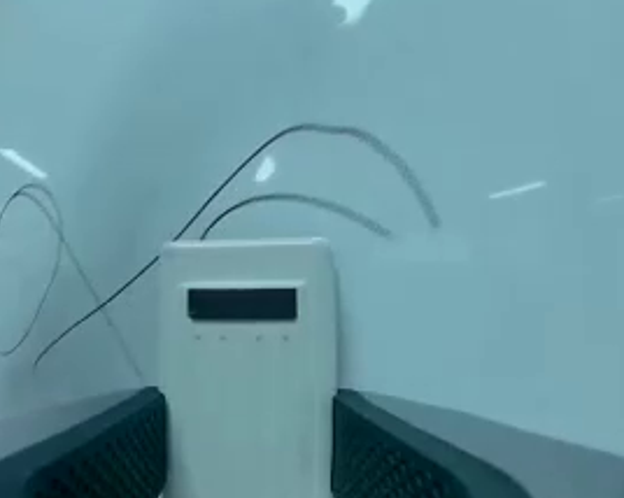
Which has more distance from the camera: the white eraser @ (247,415) or the surface at (140,296)? Tell me briefly.
=> The surface at (140,296) is farther.
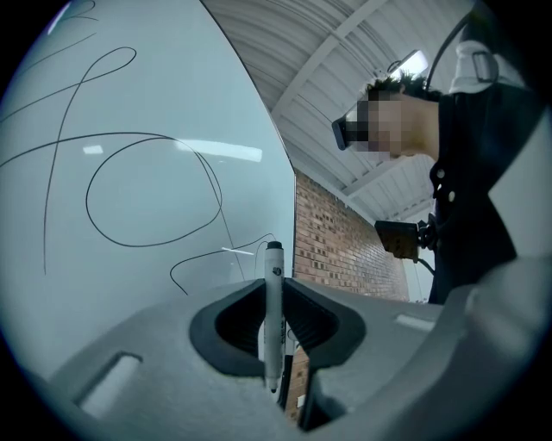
Which has more distance from the camera: the surface at (354,208) or the marker pen @ (272,315)? Tell me briefly.
=> The surface at (354,208) is farther.
